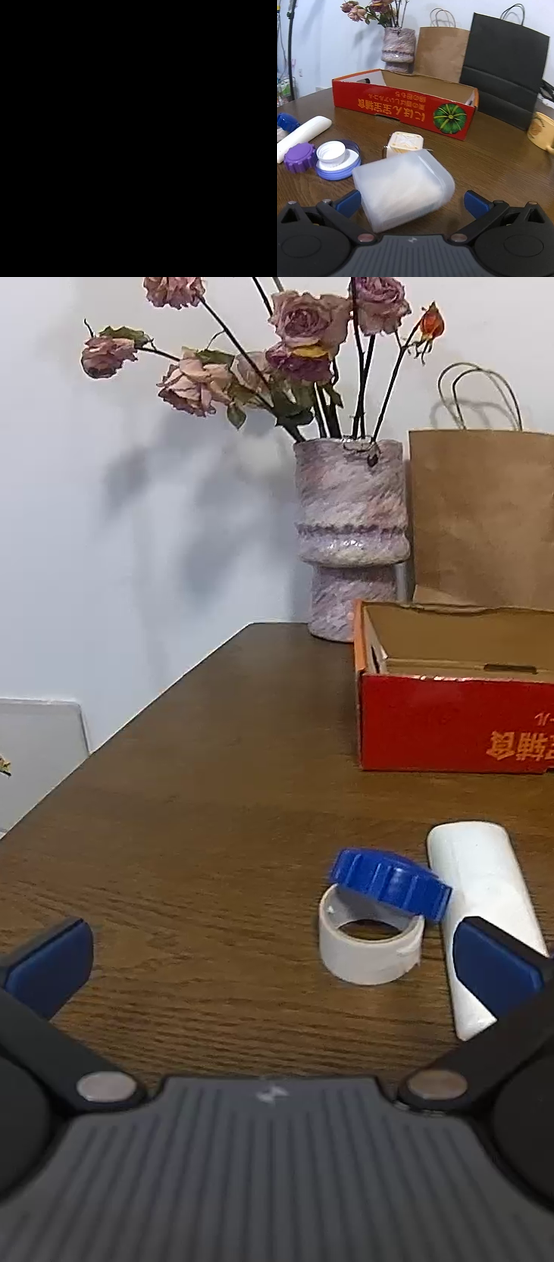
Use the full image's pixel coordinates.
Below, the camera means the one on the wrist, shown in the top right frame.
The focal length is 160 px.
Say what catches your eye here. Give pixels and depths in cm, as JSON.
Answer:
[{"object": "white tube", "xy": [299, 136], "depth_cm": 21.2}, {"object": "small cream cube", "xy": [405, 145], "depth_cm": 19.5}, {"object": "white cap", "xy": [338, 160], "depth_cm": 18.1}, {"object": "purple cap", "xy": [299, 157], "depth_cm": 16.7}, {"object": "yellow mug", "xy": [544, 134], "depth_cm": 31.4}, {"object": "red cardboard box", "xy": [403, 106], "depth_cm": 29.7}]

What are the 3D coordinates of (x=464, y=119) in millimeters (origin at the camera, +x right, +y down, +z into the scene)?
(85, -33, 266)

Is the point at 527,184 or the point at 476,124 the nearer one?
the point at 527,184

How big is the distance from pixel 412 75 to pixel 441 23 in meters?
0.288

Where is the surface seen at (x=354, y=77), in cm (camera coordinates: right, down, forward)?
(-16.8, -17.4, 40.0)

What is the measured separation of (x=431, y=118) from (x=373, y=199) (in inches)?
7.93

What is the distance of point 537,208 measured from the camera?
0.066 meters

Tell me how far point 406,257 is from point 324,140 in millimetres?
252

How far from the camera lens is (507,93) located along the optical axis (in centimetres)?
40.6

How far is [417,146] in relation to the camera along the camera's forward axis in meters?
0.196

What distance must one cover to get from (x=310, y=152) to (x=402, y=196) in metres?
0.147

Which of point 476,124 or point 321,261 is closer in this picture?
point 321,261

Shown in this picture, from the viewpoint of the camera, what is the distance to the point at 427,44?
531 millimetres

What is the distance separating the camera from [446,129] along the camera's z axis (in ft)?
0.947

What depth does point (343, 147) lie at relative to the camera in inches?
7.70

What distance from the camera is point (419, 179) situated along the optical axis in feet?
0.457

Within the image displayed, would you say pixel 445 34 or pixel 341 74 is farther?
pixel 341 74

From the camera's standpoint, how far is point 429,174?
0.472ft
